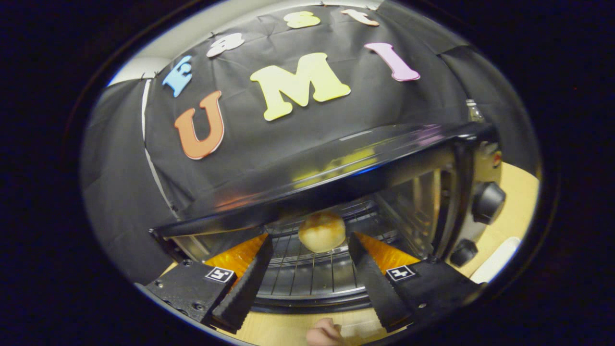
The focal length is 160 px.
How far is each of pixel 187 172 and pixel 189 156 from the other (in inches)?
3.55

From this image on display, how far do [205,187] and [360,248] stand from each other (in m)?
0.703

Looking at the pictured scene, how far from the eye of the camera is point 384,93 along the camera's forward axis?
0.465 meters

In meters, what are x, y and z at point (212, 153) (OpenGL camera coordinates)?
(-0.418, 0.111, -0.551)

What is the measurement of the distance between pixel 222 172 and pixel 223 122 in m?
0.243

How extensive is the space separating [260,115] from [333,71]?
1.190 ft

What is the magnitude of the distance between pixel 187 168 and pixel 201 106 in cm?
34.1

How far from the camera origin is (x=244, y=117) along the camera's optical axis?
1.719 feet

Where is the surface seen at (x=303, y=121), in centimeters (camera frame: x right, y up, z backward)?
(-2.0, 22.6, -52.3)

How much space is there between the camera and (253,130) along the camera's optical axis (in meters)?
0.535

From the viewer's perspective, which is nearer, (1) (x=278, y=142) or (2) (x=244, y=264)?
(2) (x=244, y=264)

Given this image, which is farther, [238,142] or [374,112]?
[238,142]

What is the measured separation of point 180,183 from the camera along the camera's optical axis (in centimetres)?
57.5

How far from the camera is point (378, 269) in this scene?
0.240 feet

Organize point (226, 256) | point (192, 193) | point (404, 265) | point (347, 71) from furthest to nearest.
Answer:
point (192, 193) > point (347, 71) > point (226, 256) > point (404, 265)

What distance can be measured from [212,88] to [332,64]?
1.810 ft

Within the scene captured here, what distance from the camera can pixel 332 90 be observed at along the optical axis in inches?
19.23

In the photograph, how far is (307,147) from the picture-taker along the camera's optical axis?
1.780 feet

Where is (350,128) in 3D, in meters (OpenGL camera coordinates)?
(0.151, 0.196, -0.513)

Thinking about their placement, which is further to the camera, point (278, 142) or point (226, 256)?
point (278, 142)

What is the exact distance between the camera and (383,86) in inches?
17.97

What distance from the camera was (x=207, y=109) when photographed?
19.91 inches

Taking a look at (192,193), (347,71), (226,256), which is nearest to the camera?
(226,256)
